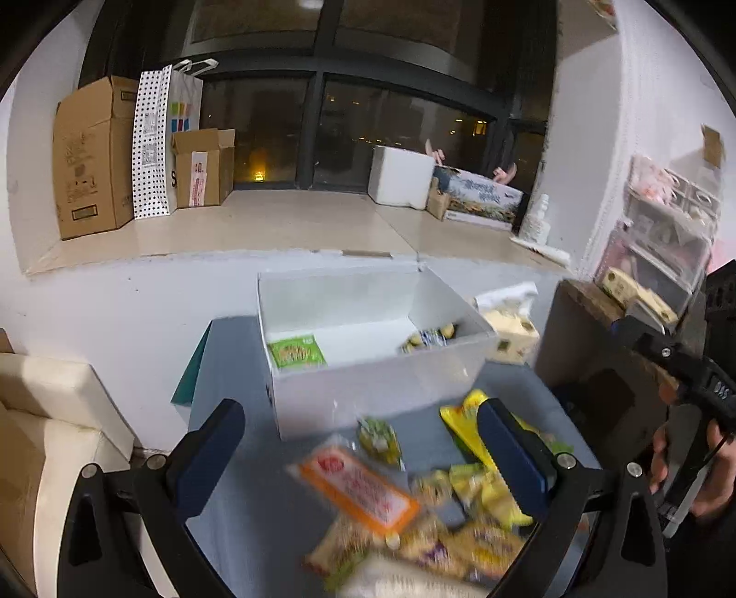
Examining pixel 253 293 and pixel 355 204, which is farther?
pixel 355 204

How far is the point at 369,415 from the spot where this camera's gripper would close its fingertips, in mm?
223

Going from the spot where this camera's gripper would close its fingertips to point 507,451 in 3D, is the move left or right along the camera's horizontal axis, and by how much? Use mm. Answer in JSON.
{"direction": "right", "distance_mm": 49}

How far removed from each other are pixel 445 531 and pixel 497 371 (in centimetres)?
31.3

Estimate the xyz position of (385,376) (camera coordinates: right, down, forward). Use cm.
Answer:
(2.4, 6.2, 29.6)

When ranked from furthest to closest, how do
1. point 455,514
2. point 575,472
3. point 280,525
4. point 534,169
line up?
point 534,169, point 455,514, point 280,525, point 575,472

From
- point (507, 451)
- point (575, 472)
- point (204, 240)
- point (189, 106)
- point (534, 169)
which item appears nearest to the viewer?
point (575, 472)

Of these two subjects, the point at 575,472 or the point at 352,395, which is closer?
the point at 575,472

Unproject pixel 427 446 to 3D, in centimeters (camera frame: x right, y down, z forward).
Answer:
(8.2, 16.2, 32.6)

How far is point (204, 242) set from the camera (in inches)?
17.17

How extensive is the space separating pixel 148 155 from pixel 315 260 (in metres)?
0.526

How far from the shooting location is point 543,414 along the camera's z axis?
0.384m

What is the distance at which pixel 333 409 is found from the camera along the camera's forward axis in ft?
0.986

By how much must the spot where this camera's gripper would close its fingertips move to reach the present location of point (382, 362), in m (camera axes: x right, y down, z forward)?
(0.020, 0.009, 0.148)

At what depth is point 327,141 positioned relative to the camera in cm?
81.8

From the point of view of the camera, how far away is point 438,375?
1.111 feet

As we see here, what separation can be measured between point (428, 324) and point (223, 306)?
14.56 inches

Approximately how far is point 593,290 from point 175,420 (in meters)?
1.227

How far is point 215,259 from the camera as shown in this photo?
1.354 ft

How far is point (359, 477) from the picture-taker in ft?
0.872

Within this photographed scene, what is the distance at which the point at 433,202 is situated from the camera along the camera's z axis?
78.8 cm

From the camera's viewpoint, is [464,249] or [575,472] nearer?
[575,472]

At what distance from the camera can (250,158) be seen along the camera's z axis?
30.73 inches

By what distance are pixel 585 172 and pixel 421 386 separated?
2.642ft

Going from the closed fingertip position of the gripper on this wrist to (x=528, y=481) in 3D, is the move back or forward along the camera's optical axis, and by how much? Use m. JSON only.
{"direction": "back", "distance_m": 0.067}

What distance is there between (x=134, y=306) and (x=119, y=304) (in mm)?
37

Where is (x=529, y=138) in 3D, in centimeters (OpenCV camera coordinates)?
(63.4, -68.5, 77.2)
